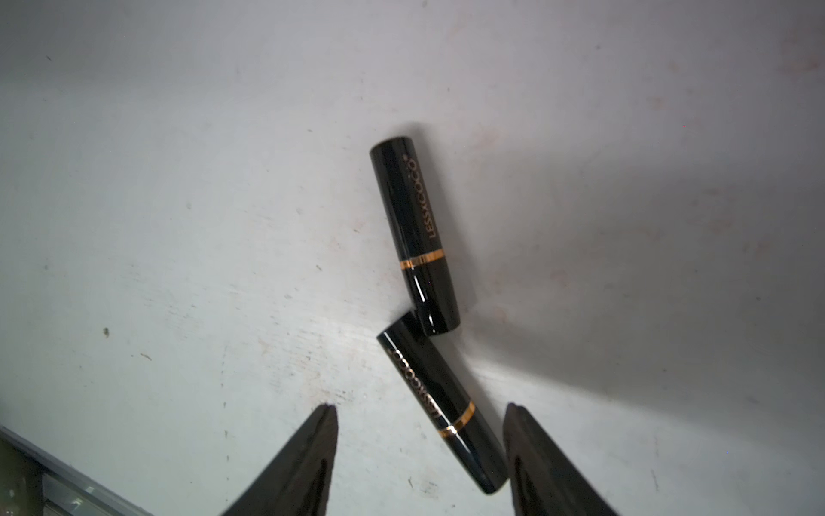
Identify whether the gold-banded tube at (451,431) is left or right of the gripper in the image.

right

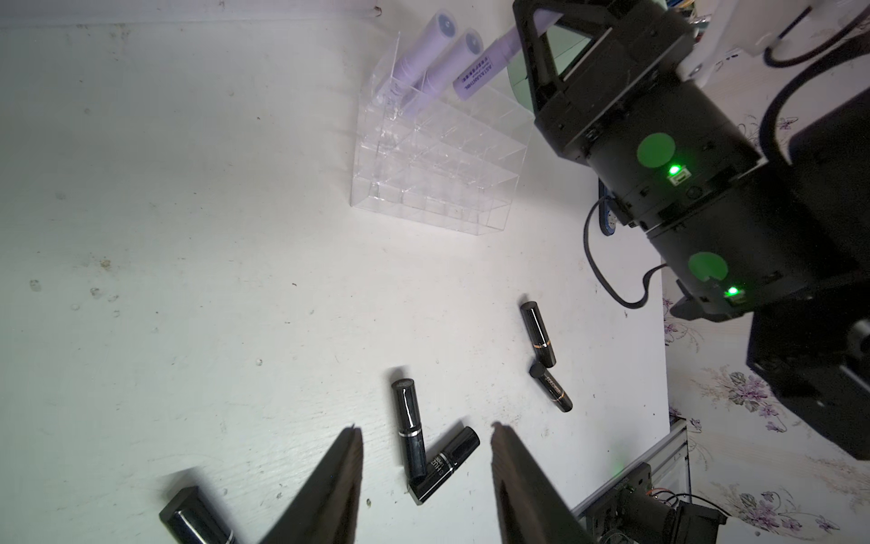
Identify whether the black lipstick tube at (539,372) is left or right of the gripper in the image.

right

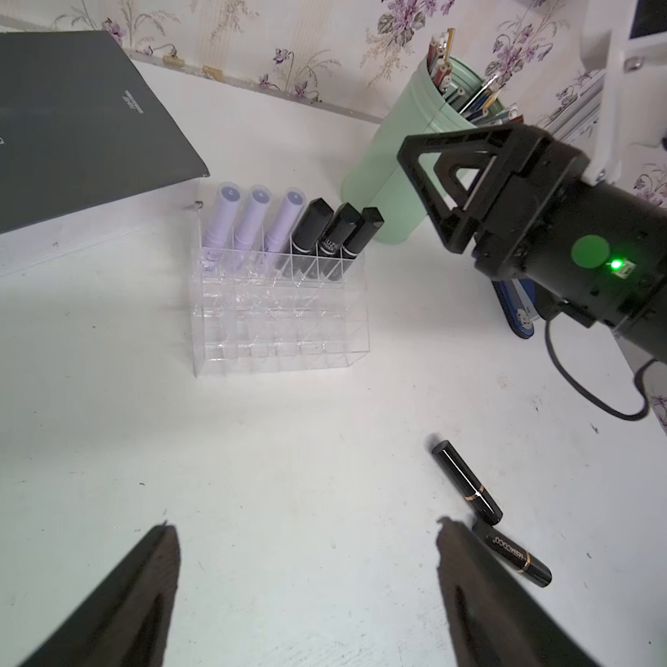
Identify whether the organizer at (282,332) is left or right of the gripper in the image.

left

